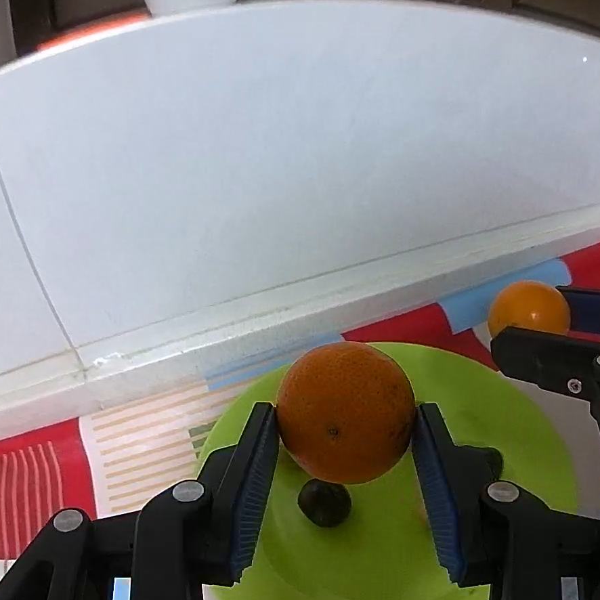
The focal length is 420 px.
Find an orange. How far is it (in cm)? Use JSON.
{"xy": [347, 405], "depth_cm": 9.9}
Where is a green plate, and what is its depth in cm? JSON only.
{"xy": [358, 598], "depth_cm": 17.2}
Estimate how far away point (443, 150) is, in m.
0.279
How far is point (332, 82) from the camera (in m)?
0.218
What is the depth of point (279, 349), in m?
0.295
